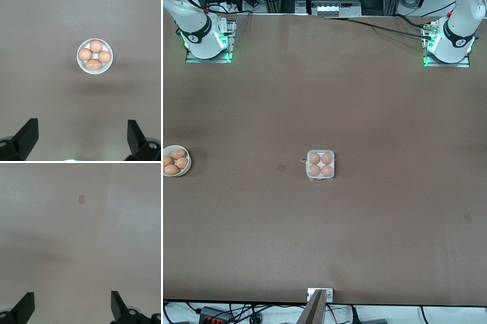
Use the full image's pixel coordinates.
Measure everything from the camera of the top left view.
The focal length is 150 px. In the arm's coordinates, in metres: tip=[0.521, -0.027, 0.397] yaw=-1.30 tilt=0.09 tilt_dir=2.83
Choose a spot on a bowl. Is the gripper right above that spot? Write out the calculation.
Bowl: at (95, 70)
Where the gripper would land: (95, 64)
Error right in the image ~ -0.001 m
Error up in the image ~ -0.021 m
Image right, in the arm's axes = (cos(yaw), sin(yaw)) = (cos(-1.30), sin(-1.30)) = (0.267, -0.964)
Image up, in the arm's axes = (-sin(yaw), cos(yaw)) = (0.964, 0.267)
Move = error right * image right + error up * image up = -0.001 * (0.267, -0.964) + (-0.021) * (0.964, 0.267) = (-0.021, -0.005) m
Target = tip + move = (0.521, -0.027) + (-0.021, -0.005) = (0.500, -0.032) m
Length of the move = sqrt((-0.021)**2 + (-0.005)**2) = 0.022 m
Lined up (within 0.02 m)? 0.022 >= 0.02, so no
